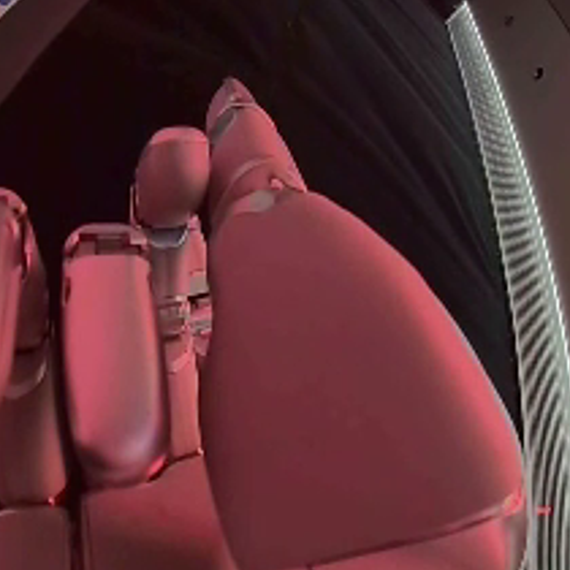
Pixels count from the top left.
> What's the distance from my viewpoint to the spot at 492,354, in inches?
roughly 52.9 in
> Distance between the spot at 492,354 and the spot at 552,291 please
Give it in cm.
roughly 43.5 cm
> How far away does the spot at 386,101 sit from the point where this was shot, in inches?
roughly 52.4 in
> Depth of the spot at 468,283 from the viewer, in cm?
roughly 135.0 cm
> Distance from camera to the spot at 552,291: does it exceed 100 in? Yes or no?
no
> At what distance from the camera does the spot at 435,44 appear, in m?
roughly 2.174 m
